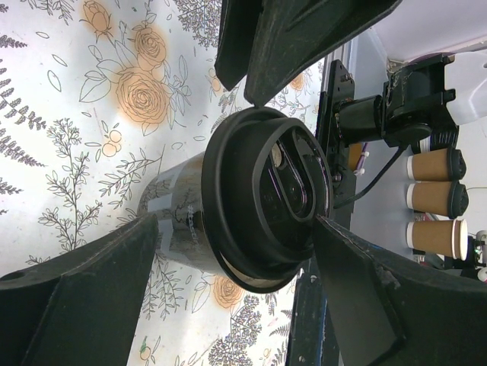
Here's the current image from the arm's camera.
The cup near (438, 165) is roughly 7.1 centimetres across.
